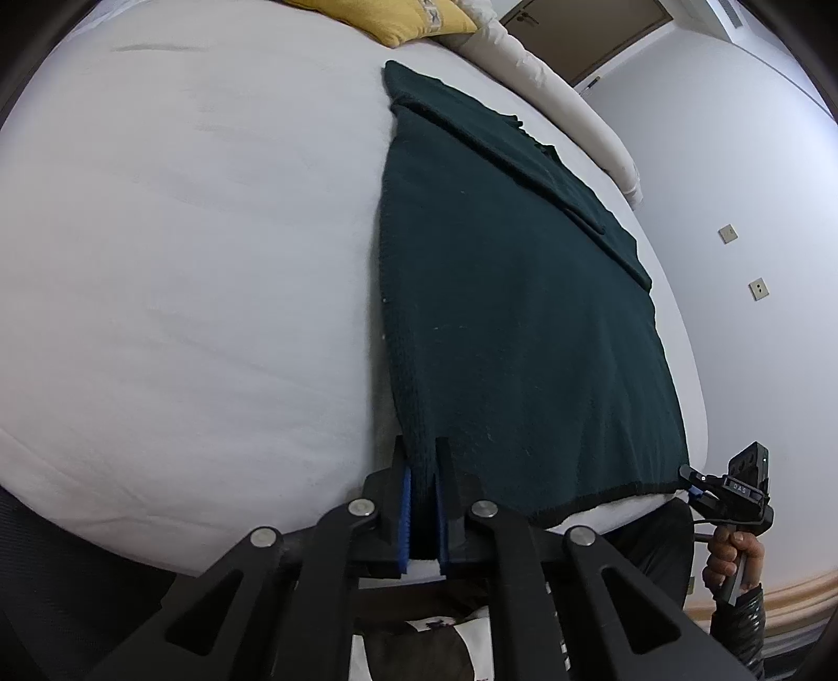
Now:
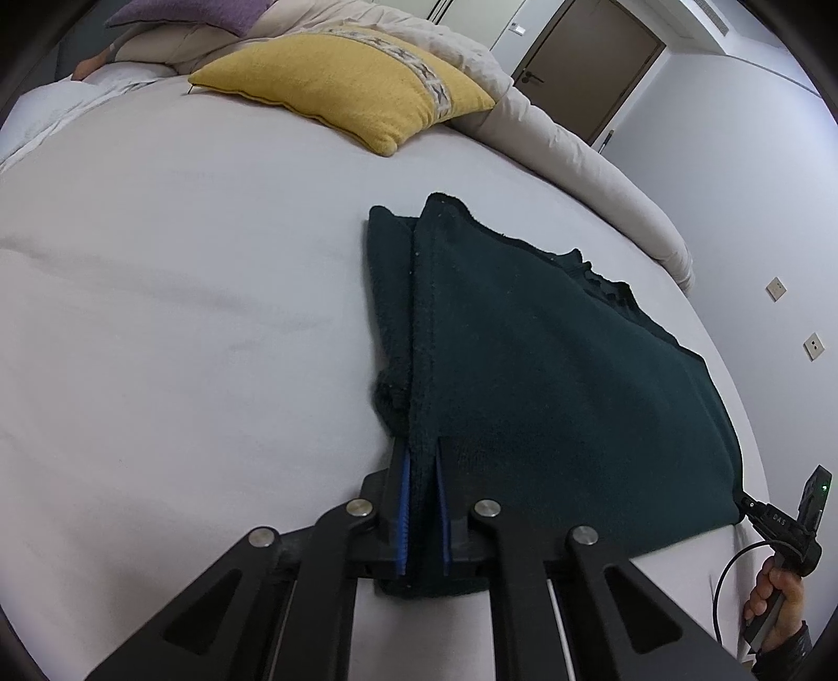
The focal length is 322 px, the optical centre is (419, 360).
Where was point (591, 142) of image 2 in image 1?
[573, 81]
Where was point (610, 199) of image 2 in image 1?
[565, 112]
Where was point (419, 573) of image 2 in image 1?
[408, 147]
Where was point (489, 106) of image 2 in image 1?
[472, 30]
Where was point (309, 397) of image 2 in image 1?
[363, 101]
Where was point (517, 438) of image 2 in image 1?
[455, 136]
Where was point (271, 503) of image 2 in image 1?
[348, 116]
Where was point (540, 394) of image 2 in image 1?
[469, 131]
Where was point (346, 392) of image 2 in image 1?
[378, 105]
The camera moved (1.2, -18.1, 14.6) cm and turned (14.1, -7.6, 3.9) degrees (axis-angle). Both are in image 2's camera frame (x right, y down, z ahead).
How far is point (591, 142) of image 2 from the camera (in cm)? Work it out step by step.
Match in image 1: (573, 81)
Lens distortion: too large to triangulate
Depth: about 202.1 cm
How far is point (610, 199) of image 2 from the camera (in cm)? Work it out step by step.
Match in image 1: (565, 112)
Lens distortion: too large to triangulate
Depth: about 58.2 cm
